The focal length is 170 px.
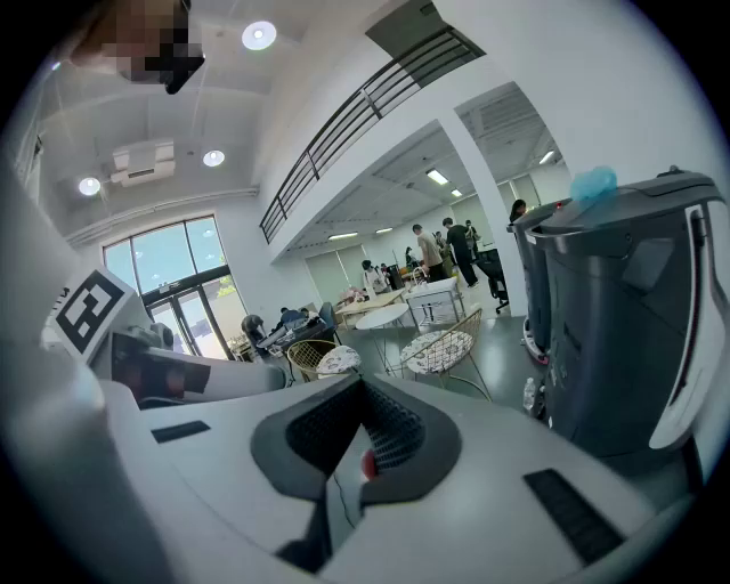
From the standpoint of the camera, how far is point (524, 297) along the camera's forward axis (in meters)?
1.51

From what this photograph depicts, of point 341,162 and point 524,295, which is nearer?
point 524,295

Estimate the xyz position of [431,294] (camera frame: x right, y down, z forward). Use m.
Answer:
(0.902, 0.063, 2.239)

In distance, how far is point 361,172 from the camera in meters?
2.22

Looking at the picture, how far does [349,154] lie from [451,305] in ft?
8.54

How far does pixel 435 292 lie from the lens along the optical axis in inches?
86.41

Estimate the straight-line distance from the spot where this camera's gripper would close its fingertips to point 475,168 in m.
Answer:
2.13

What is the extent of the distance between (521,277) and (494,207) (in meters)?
0.79

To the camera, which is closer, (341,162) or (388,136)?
(388,136)

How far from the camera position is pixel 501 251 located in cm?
152.6

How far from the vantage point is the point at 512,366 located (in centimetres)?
105.2

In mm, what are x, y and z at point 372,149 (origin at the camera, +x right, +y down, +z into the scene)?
(102, -1894, 1954)

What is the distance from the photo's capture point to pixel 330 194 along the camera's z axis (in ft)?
8.98

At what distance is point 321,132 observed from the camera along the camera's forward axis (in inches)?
95.63

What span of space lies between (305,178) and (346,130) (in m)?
1.41

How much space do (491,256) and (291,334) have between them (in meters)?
2.68

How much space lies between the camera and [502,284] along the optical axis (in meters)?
2.01

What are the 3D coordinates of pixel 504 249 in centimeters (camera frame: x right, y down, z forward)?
(146.0, -42.8, 148.9)

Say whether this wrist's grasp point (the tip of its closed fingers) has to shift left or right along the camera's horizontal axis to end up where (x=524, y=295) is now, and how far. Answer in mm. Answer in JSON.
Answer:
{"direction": "right", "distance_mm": 1765}

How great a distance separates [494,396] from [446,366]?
582 mm

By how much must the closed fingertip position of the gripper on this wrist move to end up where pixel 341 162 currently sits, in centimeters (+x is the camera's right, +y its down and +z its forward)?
(-35.4, -204.1, 221.0)

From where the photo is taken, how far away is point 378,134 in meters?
1.80

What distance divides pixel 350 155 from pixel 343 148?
458mm
